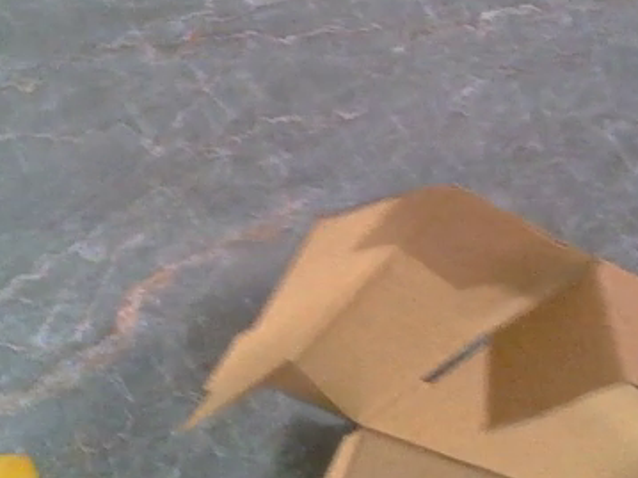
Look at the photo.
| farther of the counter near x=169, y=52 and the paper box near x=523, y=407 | the counter |
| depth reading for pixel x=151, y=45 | 295 mm |
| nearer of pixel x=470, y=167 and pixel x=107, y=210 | pixel x=107, y=210 |
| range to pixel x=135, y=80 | 291 mm |
